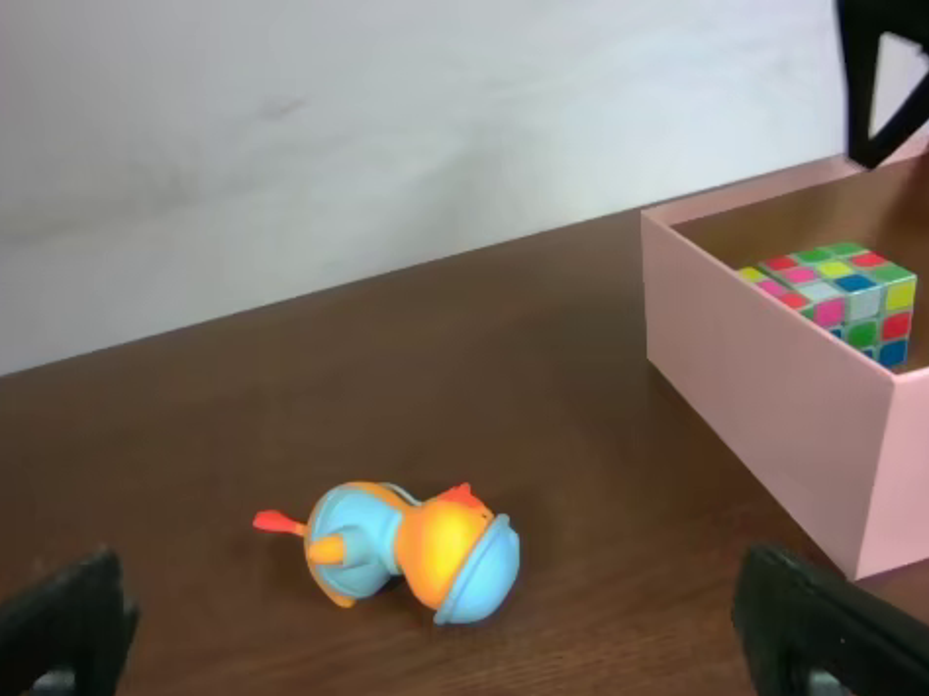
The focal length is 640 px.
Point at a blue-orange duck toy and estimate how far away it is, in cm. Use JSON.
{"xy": [379, 536], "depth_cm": 27.7}
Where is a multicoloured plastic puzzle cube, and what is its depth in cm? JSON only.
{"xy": [835, 283], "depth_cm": 34.0}
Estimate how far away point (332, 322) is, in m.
0.56
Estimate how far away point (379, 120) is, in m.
0.56
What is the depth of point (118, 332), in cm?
62.8
